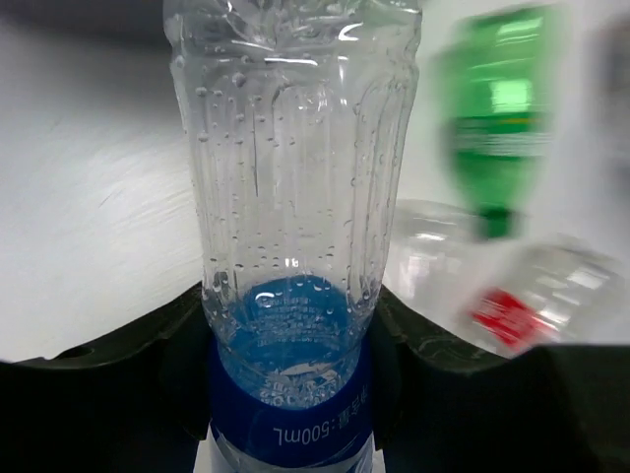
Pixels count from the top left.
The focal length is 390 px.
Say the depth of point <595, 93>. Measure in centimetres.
35.8 centimetres
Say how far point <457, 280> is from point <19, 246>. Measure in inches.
12.5 inches
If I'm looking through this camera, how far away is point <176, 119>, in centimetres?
26.1 centimetres
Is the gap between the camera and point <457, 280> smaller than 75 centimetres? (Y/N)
Y
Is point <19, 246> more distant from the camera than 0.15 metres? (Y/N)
Y
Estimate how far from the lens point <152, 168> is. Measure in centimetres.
25.7 centimetres
